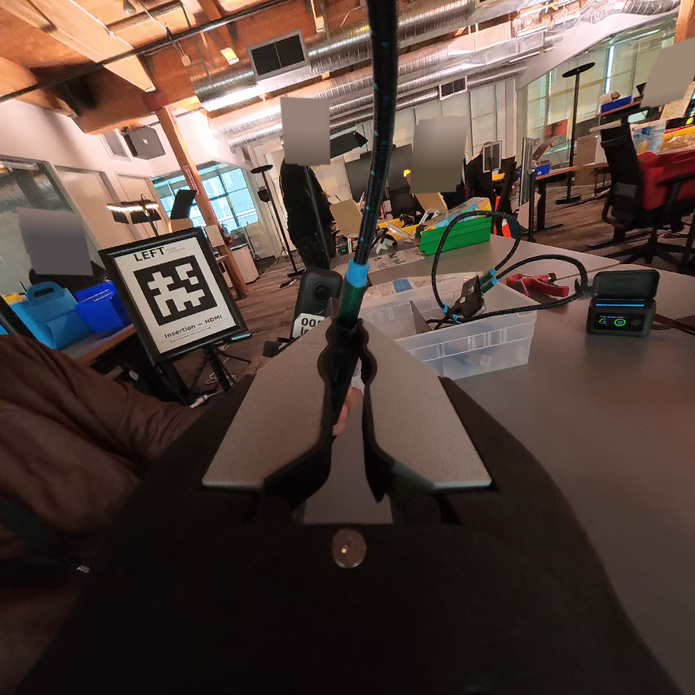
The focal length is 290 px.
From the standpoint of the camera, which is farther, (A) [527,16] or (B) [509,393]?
(A) [527,16]

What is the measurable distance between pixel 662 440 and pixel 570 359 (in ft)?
0.54

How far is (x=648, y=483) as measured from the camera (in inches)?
10.63

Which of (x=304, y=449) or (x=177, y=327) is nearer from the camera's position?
(x=304, y=449)

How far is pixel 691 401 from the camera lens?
0.33 meters

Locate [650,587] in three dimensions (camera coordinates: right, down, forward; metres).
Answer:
(0.219, 0.173, 0.210)

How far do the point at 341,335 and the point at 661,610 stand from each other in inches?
11.51

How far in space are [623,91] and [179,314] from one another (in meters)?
7.79

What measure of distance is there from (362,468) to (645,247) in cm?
300.8

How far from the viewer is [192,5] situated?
285.1cm

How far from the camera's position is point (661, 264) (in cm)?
214.9

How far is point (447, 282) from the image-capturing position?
0.60 m

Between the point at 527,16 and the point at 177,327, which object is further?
the point at 527,16

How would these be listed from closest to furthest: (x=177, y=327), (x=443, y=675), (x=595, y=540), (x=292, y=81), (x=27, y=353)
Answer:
1. (x=443, y=675)
2. (x=595, y=540)
3. (x=27, y=353)
4. (x=177, y=327)
5. (x=292, y=81)

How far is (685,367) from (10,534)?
0.76 metres

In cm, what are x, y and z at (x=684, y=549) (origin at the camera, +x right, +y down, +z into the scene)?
(25.9, 15.5, 22.4)

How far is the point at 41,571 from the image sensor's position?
0.27 metres

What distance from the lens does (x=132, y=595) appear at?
4.7 cm

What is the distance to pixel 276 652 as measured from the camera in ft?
0.13

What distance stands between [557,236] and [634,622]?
4.47 metres

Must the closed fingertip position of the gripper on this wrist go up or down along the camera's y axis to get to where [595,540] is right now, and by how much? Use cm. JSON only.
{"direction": "down", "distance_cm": 17.5}

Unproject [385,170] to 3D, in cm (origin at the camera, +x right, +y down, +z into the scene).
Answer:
(1.3, -5.9, 9.7)

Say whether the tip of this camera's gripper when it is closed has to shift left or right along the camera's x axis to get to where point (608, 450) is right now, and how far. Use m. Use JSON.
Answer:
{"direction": "right", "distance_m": 0.275}

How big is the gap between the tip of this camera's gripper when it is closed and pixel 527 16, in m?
7.91

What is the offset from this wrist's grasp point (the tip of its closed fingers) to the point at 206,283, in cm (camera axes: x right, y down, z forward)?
(-38.3, -16.0, 64.1)

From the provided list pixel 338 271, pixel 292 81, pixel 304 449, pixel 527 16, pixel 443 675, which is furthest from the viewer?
pixel 527 16

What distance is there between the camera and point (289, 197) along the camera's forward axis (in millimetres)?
1797
